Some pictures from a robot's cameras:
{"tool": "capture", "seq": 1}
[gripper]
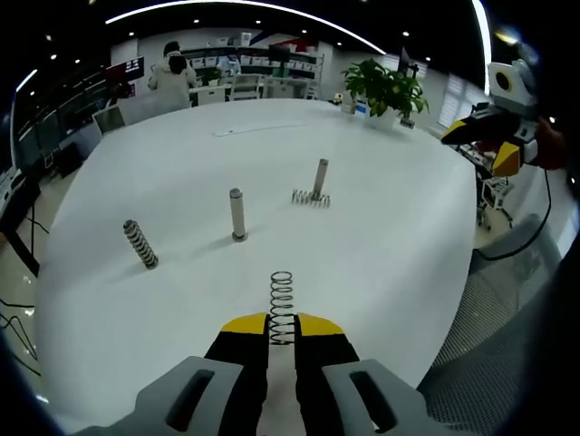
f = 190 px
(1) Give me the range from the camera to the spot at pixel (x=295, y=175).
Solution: 30.5 cm
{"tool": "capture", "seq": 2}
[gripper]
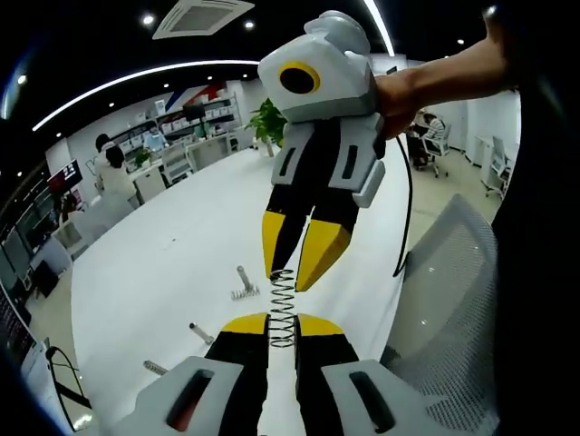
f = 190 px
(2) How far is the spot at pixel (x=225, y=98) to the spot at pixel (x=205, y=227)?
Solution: 680.2 cm
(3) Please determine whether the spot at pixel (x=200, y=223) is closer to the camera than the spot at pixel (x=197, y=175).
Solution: yes
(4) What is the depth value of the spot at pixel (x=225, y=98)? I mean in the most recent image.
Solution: 536.0 cm
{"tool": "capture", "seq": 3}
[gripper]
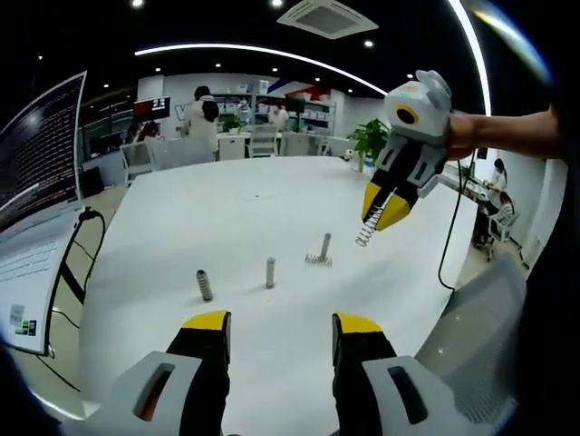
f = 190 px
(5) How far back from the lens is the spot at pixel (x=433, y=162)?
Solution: 16.0 cm
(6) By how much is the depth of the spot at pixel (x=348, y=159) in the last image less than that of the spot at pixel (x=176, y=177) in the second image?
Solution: 122.0 cm
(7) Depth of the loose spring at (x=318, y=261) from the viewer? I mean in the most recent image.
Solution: 36.3 cm
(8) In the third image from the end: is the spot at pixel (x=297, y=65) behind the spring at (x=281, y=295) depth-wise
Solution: yes
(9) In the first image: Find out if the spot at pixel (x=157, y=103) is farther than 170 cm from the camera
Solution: no
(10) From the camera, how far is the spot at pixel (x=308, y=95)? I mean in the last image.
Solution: 532.6 cm
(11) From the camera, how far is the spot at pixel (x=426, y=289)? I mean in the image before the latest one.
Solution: 24.3 cm
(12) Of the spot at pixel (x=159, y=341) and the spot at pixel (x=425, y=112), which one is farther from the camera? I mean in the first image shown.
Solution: the spot at pixel (x=425, y=112)
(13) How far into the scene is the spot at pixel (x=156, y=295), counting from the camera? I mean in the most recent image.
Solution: 24.9 cm
